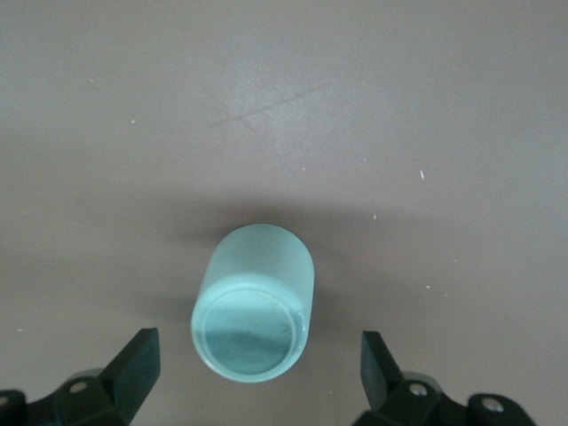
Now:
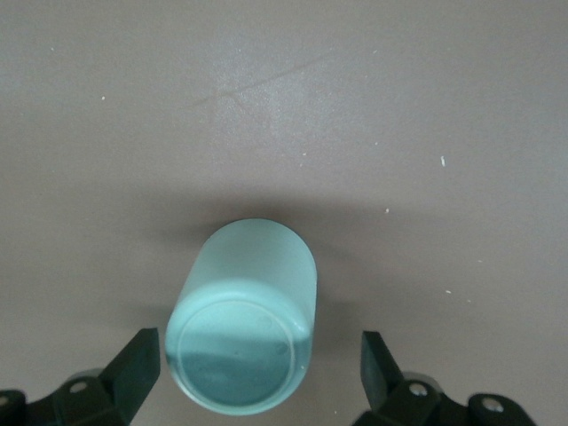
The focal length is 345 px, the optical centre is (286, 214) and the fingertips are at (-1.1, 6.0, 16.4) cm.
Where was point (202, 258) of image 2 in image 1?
[218, 257]
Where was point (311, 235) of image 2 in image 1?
[310, 238]
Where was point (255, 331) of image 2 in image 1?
[263, 315]
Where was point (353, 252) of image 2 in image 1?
[345, 252]
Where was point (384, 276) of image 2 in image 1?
[372, 273]
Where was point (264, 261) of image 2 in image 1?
[271, 259]
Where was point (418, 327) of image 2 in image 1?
[402, 317]
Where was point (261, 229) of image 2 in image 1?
[267, 232]
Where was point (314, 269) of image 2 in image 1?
[312, 266]
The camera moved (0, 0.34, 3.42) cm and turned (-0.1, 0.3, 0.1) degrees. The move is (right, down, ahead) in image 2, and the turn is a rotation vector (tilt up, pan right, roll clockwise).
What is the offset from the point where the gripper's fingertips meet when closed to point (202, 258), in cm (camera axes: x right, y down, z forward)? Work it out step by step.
Same point in image 1: (218, 257)
Lens distortion: small
Without the rotation = (218, 257) rotated by (0.1, -0.3, -0.1) degrees = (216, 257)
Shift in x = 216 − 202 = 14 px
Pixels from centre = 216 − 286 = -70 px
Depth = (focal length × move right − pixels from centre × move ahead) / shift = (345 × 0 − (-70) × 3.42) / 14 = (0 − (-239.4)) / 14 = 239.4 / 14 = 17.1 cm
Right of the camera = (x − centre x) × depth / focal length = (202 − 286) × 17.1 / 345 = -4.2 cm
Down from the camera = (y − centre y) × depth / focal length = (258 − 214) × 17.1 / 345 = 2.2 cm
Offset = (right, down, depth) − fingertips = (-4.2, 2.2, 17.1) − (-1.1, 6.0, 16.4) = (-3.1, -3.8, 0.7) cm
Would closing now pinch that exact spot? no
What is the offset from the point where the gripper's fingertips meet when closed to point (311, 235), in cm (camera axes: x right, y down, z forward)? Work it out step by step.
Same point in image 1: (310, 238)
Lens distortion: small
Without the rotation = (310, 238) rotated by (0.1, -0.3, -0.1) degrees = (308, 237)
Shift in x = 308 − 311 = -3 px, too small to triangulate
Depth by eye ≈ 20.6 cm
Right of the camera = (x − centre x) × depth / focal length = (311 − 286) × 20.6 / 345 = 1.5 cm
Down from the camera = (y − centre y) × depth / focal length = (235 − 214) × 20.6 / 345 = 1.3 cm
Offset = (right, down, depth) − fingertips = (1.5, 1.3, 20.6) − (-1.1, 6.0, 16.4) = (2.6, -4.7, 4.2) cm
Would closing now pinch that exact spot? no
